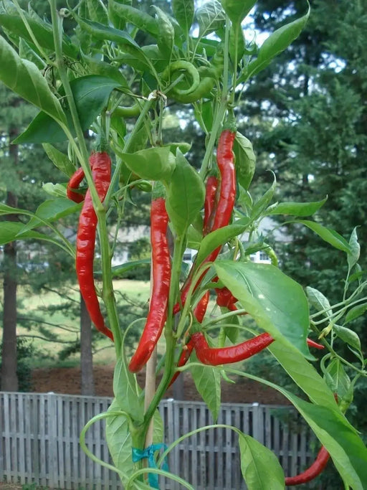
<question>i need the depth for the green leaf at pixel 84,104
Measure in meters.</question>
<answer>about 0.623 meters</answer>
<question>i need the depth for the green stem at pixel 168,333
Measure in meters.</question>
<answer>about 0.643 meters</answer>
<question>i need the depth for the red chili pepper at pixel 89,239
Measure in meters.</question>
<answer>about 0.654 meters</answer>
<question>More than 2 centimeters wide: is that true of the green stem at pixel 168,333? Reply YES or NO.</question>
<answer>NO</answer>
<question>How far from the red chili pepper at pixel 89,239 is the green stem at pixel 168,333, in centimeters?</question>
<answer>about 10.1 centimeters</answer>
